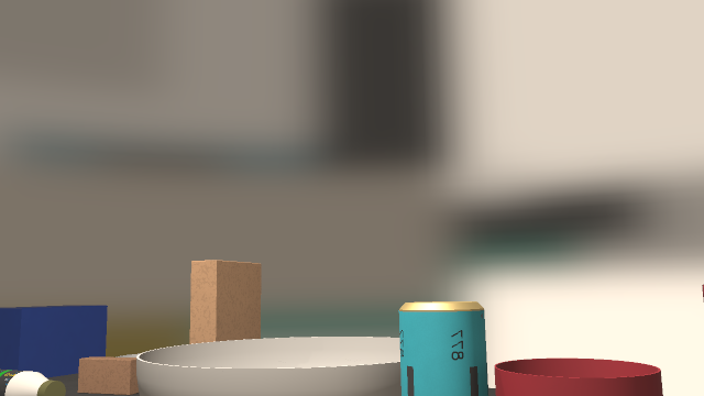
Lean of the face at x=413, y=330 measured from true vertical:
0°
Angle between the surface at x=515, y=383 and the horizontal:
90°
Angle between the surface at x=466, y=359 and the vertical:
0°
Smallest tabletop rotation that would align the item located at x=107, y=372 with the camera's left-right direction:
19°
